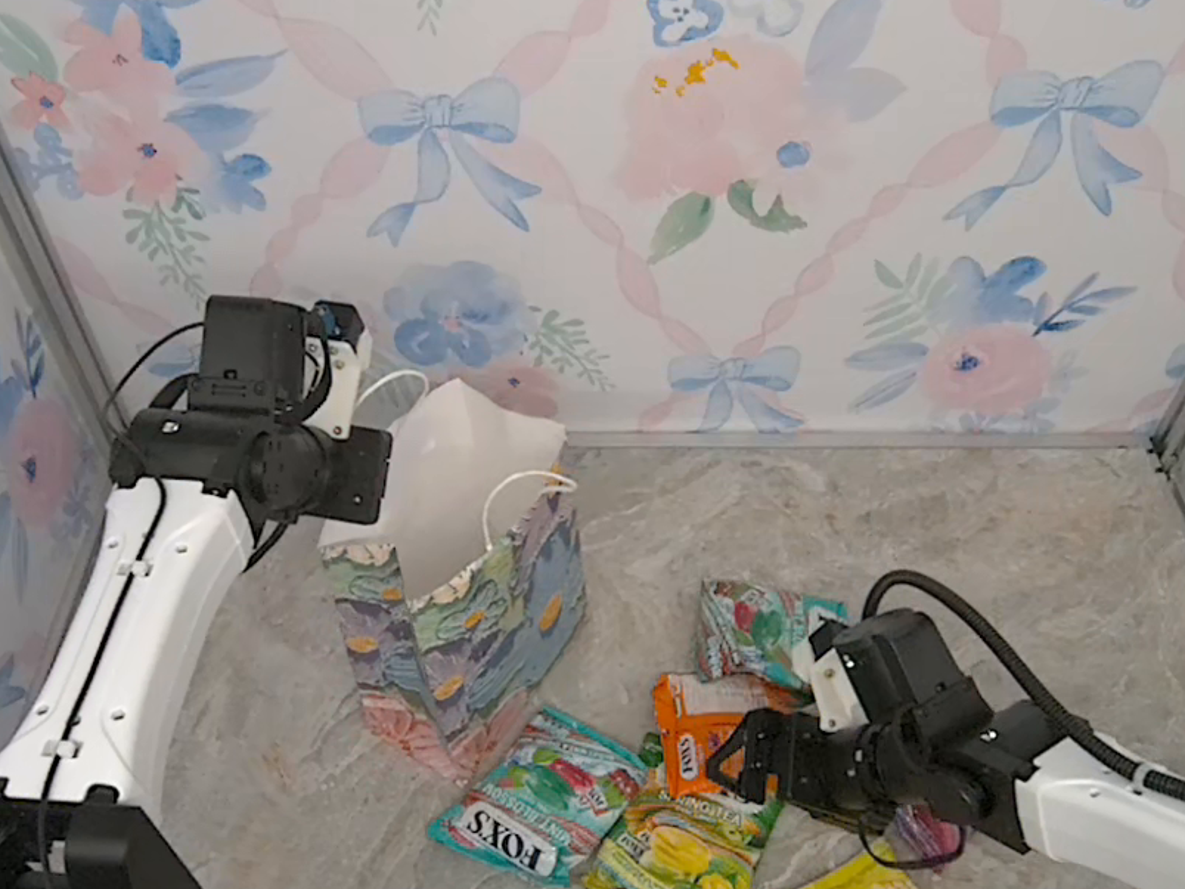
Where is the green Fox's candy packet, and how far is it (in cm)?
(549, 809), 91.4 cm
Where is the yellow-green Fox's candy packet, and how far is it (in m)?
(685, 864), 0.888 m
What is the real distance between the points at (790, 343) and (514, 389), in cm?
30.3
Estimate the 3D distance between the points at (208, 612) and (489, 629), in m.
0.312
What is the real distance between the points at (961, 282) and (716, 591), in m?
0.404
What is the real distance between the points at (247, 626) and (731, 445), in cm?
55.8
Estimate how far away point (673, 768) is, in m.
0.946
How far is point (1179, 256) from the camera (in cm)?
108.6
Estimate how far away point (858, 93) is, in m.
0.963
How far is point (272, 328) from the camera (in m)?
0.652
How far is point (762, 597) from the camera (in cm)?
106.4
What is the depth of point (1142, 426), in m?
1.262
